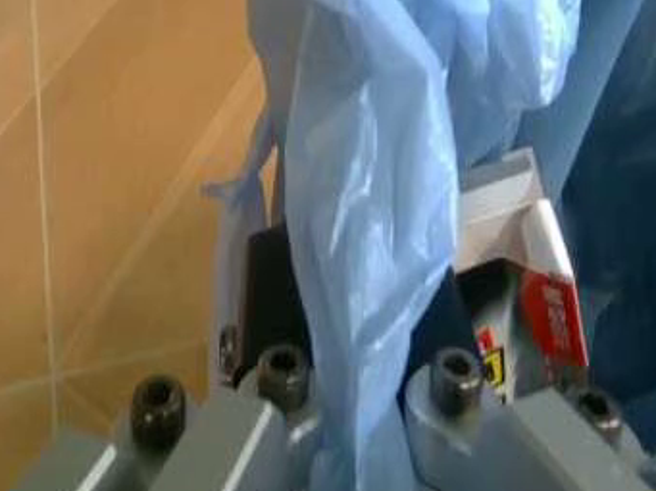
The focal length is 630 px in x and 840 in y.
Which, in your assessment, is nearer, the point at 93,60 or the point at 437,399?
the point at 437,399

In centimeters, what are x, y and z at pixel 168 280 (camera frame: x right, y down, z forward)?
(-12.8, 2.1, 49.2)

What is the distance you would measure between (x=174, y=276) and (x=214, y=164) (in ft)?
0.284

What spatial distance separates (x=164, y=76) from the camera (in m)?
0.557

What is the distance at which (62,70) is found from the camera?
0.541 m

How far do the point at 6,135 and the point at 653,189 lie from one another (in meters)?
0.483

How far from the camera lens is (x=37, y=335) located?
458mm

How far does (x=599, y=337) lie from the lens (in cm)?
25.9

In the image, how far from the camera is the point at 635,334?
0.817ft

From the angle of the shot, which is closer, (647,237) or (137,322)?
(647,237)

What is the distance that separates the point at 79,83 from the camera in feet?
1.771

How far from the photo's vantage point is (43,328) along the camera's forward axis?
0.460 meters

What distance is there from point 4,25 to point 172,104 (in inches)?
6.59

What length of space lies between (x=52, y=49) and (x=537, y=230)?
0.501 metres

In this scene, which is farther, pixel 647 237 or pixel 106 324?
pixel 106 324

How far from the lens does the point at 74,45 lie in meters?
0.553

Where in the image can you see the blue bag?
[364,233]

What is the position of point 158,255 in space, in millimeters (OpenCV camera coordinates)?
(-137, 6, 497)
